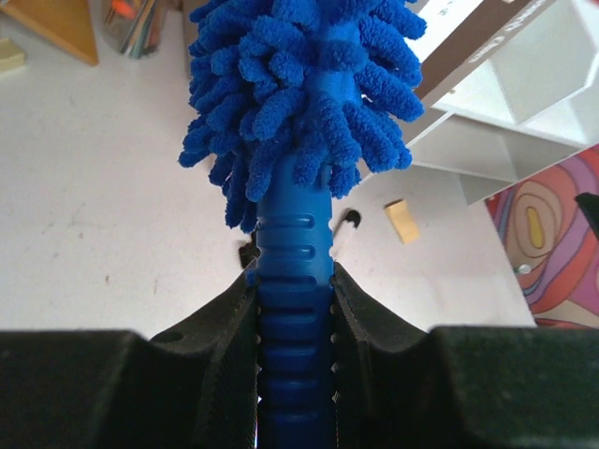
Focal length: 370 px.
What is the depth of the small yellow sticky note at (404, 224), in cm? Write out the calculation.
Real size ≈ 7.9 cm
Edge pixels: (394, 203), (413, 241)
Size in pixels = √((413 − 394)² + (241 − 203)²) = 42 px
Depth = focal length × real size / size in pixels = 370 × 7.9 / 42 = 69.6 cm
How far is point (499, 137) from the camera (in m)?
0.735
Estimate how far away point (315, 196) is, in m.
0.110
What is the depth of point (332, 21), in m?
0.099
